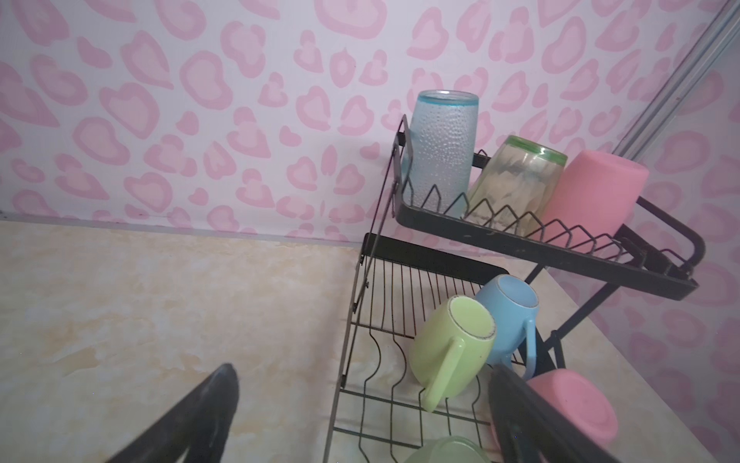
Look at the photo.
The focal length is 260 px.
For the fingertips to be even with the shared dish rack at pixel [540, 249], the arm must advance 12.1 cm.
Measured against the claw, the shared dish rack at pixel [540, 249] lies right.
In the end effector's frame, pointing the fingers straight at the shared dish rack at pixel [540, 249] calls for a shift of 14.7 cm right and 2.1 cm down.
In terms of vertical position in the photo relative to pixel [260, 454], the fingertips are further up.
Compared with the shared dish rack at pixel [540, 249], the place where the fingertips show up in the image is lower.
